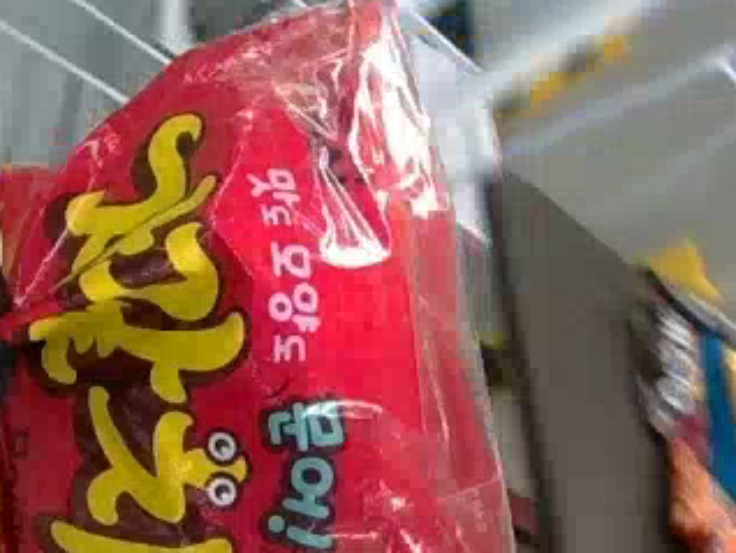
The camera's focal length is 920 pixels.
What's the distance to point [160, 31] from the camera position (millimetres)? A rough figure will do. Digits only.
2128
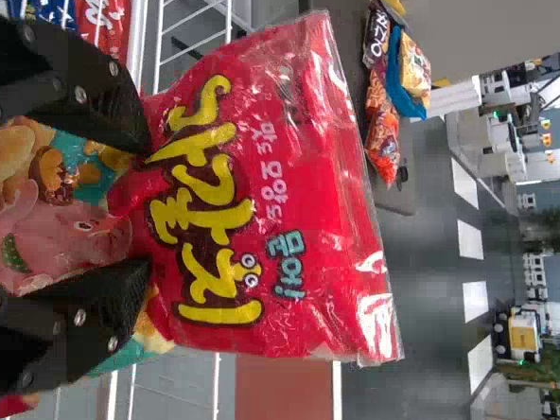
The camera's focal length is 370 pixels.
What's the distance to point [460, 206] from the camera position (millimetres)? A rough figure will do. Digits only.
5369
